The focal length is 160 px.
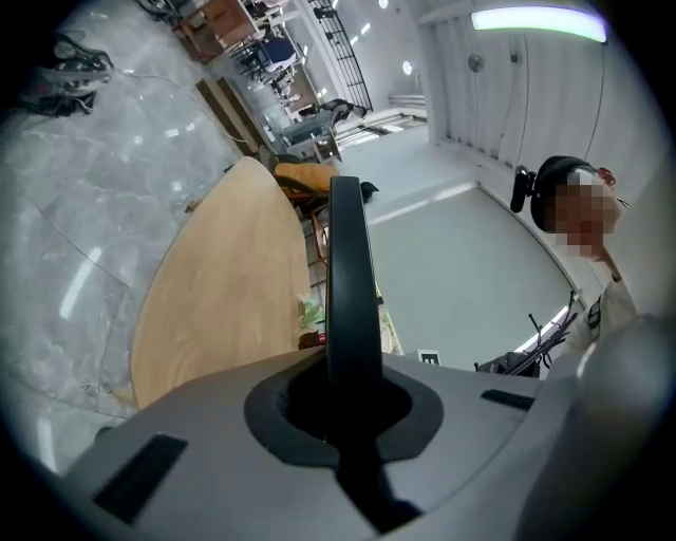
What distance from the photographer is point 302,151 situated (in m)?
2.23

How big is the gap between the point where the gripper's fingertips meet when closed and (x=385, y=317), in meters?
1.33

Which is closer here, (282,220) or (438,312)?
(282,220)

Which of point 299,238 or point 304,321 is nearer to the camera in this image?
point 304,321

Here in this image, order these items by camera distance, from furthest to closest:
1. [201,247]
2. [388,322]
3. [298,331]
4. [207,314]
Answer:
[388,322], [298,331], [201,247], [207,314]

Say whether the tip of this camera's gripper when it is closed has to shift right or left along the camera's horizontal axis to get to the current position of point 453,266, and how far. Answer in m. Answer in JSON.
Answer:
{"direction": "right", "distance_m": 1.071}

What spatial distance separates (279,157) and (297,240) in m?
0.83

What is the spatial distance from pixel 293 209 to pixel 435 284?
1276 millimetres

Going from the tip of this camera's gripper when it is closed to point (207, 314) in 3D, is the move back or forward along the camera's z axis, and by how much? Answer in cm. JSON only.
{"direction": "forward", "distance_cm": 9.8}

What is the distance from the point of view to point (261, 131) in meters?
1.52

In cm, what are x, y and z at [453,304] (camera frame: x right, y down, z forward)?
(96.5, 30.4, 113.7)

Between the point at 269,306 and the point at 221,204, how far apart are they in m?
0.28

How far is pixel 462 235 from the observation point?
141.0cm

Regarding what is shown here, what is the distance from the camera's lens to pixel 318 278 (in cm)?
141.1

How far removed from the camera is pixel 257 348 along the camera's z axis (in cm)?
27.9

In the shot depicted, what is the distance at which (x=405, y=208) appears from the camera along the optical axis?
1.81 metres

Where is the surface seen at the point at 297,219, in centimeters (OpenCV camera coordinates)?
(-22.4, -28.2, 89.5)

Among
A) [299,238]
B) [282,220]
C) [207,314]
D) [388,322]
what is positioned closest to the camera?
[207,314]

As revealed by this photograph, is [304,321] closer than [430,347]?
Yes

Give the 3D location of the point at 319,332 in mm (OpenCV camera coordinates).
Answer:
(-46, 178, 427)

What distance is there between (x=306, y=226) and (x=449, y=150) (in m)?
2.58

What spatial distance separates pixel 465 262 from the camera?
1.27 m

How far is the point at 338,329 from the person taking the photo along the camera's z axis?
71 mm

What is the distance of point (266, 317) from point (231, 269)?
0.13m

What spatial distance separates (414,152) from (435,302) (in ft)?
8.01

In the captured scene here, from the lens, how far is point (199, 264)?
0.732 feet

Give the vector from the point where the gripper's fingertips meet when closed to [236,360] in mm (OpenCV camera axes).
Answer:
(-174, 102, 111)
